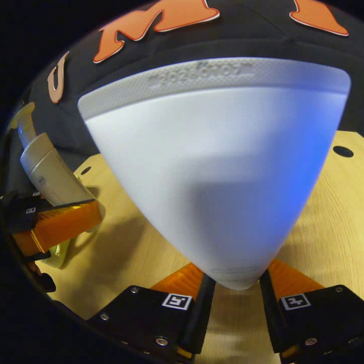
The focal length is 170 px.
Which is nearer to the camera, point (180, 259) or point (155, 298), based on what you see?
point (155, 298)

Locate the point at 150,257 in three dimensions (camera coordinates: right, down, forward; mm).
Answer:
(-55, 121, 213)

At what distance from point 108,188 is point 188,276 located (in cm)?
37.4

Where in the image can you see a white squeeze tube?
(217, 172)

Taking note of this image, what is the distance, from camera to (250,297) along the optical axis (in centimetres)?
12.4

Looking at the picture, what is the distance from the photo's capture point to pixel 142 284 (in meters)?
0.18

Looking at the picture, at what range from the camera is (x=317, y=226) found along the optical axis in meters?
0.15

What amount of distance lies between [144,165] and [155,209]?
2.1cm

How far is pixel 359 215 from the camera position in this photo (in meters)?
0.12

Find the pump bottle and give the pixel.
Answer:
(44, 166)

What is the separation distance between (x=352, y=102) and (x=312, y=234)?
443 mm

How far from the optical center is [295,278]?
71 mm

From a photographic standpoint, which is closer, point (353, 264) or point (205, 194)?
point (205, 194)

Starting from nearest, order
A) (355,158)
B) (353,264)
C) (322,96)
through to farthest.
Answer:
(322,96)
(353,264)
(355,158)

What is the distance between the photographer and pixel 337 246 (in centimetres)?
11.4

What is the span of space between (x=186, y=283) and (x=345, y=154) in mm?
404

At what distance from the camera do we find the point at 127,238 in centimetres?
25.5

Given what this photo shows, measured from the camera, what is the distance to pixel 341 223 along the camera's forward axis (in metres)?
0.13

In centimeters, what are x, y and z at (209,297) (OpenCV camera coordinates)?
(1.0, 8.5, 8.0)
